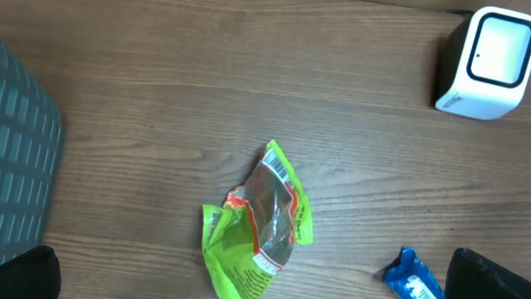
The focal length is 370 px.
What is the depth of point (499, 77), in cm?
45.7
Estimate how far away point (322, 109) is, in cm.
50.5
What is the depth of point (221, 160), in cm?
48.1
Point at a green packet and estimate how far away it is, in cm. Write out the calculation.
Position in the image: (255, 226)
Edges: (210, 274), (301, 185)
Size in the image = √((301 - 210)² + (274 - 185)²) = 127 px
Real size ≈ 14.7 cm
Distance from the camera = focal length × real size / size in the image = 370 × 14.7 / 127 = 42.8 cm
